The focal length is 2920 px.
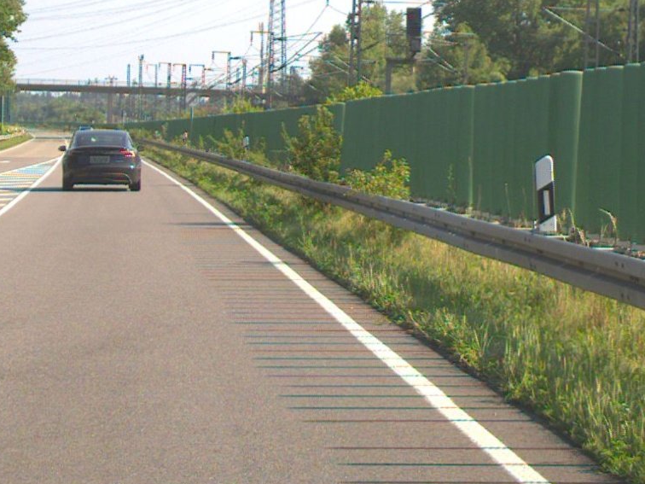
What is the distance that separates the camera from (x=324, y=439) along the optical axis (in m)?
14.3

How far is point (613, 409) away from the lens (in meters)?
14.4

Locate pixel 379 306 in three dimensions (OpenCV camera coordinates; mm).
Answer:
(477, 545, 24698)

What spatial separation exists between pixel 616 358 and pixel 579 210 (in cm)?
409

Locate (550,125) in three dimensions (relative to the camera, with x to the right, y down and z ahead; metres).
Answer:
(1.93, -0.99, 24.86)

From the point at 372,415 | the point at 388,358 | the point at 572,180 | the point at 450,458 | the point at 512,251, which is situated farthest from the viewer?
the point at 512,251

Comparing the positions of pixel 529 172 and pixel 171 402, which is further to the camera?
pixel 529 172

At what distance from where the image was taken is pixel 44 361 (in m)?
18.7

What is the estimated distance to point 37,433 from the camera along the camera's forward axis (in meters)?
14.5

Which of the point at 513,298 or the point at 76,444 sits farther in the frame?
the point at 513,298

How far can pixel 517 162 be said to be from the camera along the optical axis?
27.0 meters

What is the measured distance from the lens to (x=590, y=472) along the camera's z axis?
13.0 m

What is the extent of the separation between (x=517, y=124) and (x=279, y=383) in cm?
1016

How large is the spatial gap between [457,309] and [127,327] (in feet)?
8.53

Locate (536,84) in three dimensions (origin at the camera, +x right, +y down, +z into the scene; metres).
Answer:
(1.87, -1.37, 25.73)

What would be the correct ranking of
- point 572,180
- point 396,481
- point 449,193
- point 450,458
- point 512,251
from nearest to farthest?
point 396,481, point 450,458, point 572,180, point 512,251, point 449,193

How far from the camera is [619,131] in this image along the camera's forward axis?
21164 mm

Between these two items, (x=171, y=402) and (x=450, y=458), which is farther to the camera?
(x=171, y=402)

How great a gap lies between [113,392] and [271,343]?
149 inches

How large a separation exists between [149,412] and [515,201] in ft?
37.8

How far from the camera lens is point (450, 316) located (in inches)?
864

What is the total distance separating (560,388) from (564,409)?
0.56m

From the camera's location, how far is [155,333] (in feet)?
70.2
